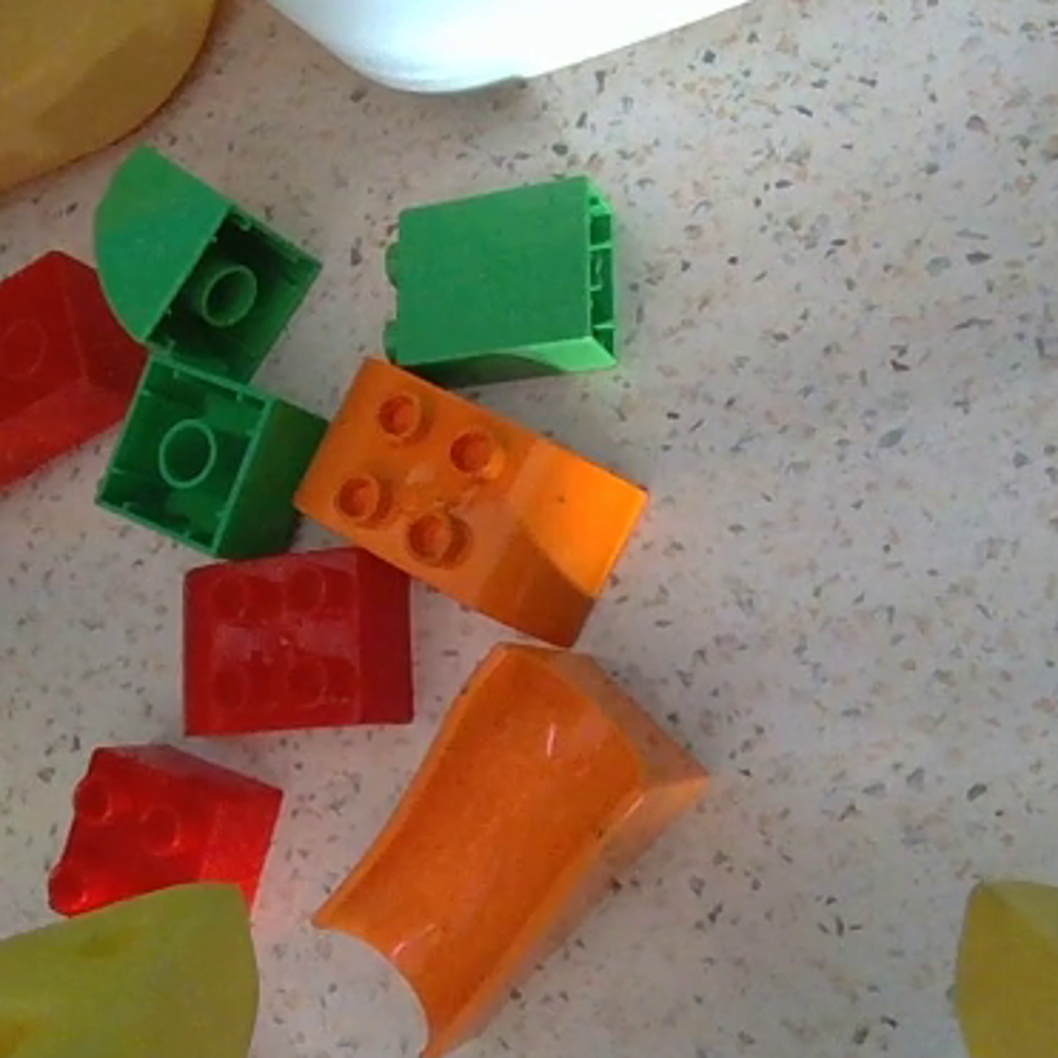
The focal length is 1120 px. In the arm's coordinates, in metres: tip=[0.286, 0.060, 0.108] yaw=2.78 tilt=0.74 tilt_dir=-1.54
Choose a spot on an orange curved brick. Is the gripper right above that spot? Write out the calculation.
Orange curved brick: pixel (452, 491)
Where the gripper would land: (796, 851)
Offset right in the image ~ -0.052 m
Offset up in the image ~ 0.061 m
Image right, in the arm's axes = (cos(yaw), sin(yaw)) = (cos(2.78), sin(2.78)) = (-0.935, 0.354)
Image up, in the arm's axes = (-sin(yaw), cos(yaw)) = (-0.354, -0.935)
Move = offset right * image right + offset up * image up = -0.052 * (-0.935, 0.354) + 0.061 * (-0.354, -0.935) = (0.027, -0.075) m
Goal = tip + move = (0.286, 0.060) + (0.027, -0.075) = (0.313, -0.015) m
Distance to move = sqrt(0.027**2 + (-0.075)**2) = 0.080 m
Lined up (within 0.02 m)? 0.080 >= 0.02, so no
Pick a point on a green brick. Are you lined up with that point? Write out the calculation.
Green brick: pixel (503, 278)
Where the gripper would land: (796, 851)
Offset right in the image ~ -0.044 m
Offset up in the image ~ 0.100 m
Image right, in the arm's axes = (cos(yaw), sin(yaw)) = (cos(2.78), sin(2.78)) = (-0.935, 0.354)
Image up, in the arm's axes = (-sin(yaw), cos(yaw)) = (-0.354, -0.935)
Move = offset right * image right + offset up * image up = -0.044 * (-0.935, 0.354) + 0.100 * (-0.354, -0.935) = (0.006, -0.109) m
Goal = tip + move = (0.286, 0.060) + (0.006, -0.109) = (0.292, -0.049) m
Distance to move = sqrt(0.006**2 + (-0.109)**2) = 0.109 m
Lined up (within 0.02 m)? 0.109 >= 0.02, so no
